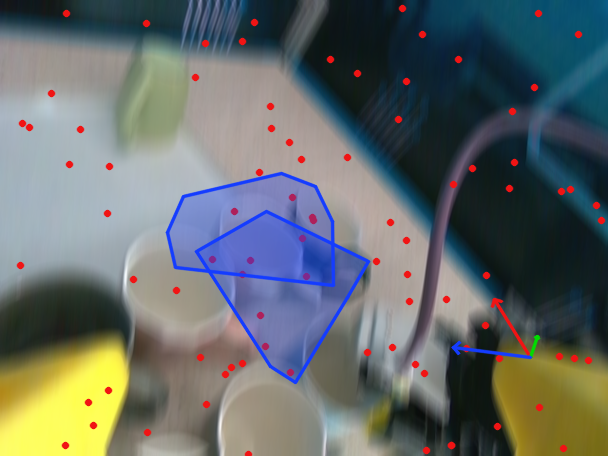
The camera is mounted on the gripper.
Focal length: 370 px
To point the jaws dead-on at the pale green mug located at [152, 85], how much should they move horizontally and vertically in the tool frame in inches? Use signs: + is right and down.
-7.2, -1.1
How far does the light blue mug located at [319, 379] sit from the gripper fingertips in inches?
10.7
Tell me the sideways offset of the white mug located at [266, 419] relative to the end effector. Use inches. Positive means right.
-1.4
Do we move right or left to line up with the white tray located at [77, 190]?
left
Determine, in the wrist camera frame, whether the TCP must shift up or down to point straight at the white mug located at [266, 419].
down
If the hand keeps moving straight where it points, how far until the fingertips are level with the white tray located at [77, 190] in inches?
11.6
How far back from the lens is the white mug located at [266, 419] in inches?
12.0
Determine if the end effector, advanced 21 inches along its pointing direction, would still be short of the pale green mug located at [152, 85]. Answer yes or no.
No.
